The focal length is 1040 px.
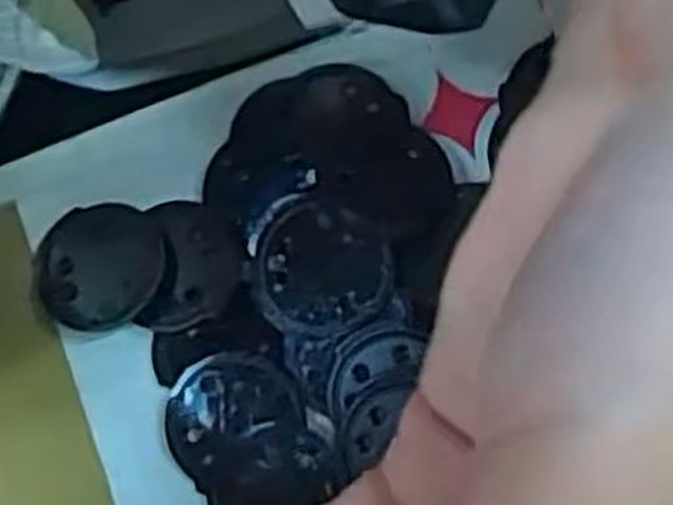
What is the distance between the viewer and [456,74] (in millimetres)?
244

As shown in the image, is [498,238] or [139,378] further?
[139,378]

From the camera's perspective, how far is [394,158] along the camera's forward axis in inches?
9.10

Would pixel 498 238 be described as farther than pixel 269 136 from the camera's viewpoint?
No

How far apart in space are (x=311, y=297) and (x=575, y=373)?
11.6 cm

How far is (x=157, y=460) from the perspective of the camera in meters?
0.23

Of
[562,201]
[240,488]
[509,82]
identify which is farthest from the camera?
[509,82]

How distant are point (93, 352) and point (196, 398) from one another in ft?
0.09

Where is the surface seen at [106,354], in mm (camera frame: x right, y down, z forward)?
(-51, 23, 232)

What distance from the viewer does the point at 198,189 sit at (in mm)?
241

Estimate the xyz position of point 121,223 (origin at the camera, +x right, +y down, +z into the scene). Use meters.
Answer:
(-0.048, -0.006, 0.238)

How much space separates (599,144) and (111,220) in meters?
0.14

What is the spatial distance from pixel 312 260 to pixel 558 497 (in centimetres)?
12.1

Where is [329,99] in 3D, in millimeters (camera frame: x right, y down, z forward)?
(-1, -34, 239)

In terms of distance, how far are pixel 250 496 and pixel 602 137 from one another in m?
0.12

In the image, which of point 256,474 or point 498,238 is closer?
point 498,238

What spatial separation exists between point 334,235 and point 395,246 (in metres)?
0.01

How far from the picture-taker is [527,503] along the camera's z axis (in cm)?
11.2

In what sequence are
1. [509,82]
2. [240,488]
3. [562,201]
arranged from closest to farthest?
[562,201] → [240,488] → [509,82]

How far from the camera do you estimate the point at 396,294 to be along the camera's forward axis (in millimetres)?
222

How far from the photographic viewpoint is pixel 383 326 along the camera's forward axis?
0.22m

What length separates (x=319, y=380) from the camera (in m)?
0.22

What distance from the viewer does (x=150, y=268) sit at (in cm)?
23.3
